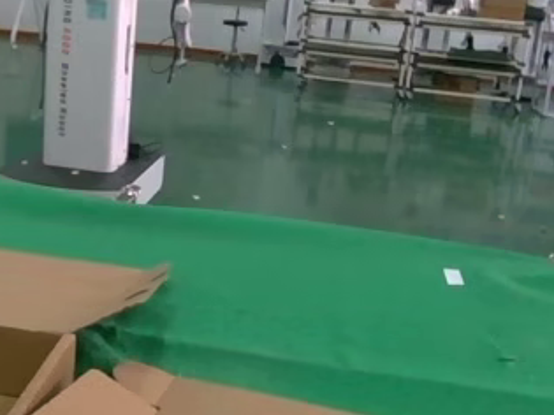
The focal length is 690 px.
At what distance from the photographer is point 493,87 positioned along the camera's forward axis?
19.753 feet

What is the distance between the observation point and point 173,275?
2.152 ft

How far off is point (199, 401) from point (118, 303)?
0.332 feet

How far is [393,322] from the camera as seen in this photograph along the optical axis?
620mm

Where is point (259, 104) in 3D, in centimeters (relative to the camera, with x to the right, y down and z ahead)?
(-14.1, -78.1, 521.1)

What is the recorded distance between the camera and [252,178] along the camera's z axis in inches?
142.57

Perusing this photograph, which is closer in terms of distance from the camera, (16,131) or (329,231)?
(329,231)

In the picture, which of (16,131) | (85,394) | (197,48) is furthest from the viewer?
(197,48)

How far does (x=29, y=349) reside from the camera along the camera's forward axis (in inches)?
17.58

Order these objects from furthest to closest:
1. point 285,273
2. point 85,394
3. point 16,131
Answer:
point 16,131 > point 285,273 > point 85,394

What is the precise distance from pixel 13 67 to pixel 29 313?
220.15 inches

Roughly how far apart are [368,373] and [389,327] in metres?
0.083

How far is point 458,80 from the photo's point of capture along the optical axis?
6033 millimetres

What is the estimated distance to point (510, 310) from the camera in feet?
2.197

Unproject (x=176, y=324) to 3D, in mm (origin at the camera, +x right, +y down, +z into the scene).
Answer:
(-84, 96, 570)

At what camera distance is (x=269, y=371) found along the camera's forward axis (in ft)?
1.713

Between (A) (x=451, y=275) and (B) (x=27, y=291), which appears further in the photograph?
(A) (x=451, y=275)

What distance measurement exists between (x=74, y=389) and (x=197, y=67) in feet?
19.780

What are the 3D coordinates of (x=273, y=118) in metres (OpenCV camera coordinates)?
(-0.033, -0.626, 4.853)

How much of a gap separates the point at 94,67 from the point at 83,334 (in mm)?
2097

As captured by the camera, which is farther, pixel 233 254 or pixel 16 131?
pixel 16 131

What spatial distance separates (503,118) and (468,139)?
0.846 m

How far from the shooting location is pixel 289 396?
49.6cm
